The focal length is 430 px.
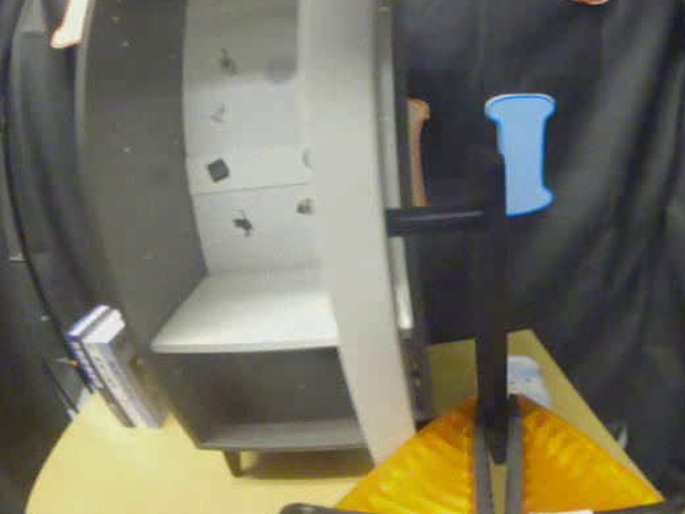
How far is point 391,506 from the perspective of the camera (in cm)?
8.2

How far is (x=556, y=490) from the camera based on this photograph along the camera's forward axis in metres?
0.08

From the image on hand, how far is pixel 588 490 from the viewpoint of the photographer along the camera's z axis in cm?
7.3

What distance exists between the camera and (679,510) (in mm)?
50

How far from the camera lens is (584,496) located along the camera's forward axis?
71 mm
